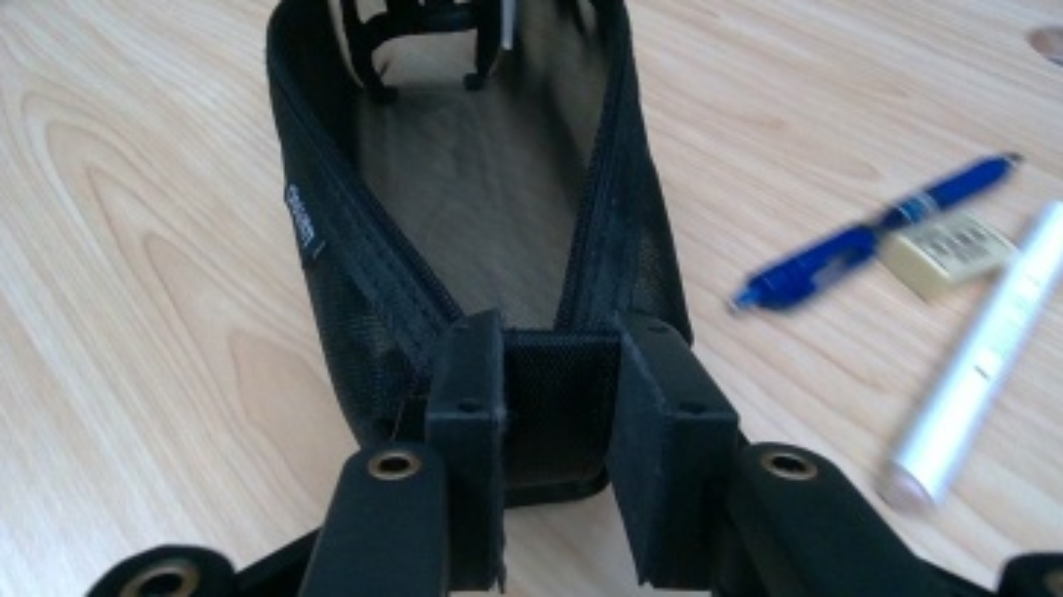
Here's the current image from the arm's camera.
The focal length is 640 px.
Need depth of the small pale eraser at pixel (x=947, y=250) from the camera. 8.1 in
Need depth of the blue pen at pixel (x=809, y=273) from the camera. 8.0 in
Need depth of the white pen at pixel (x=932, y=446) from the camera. 6.5 in
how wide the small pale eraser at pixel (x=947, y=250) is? 1.3 in
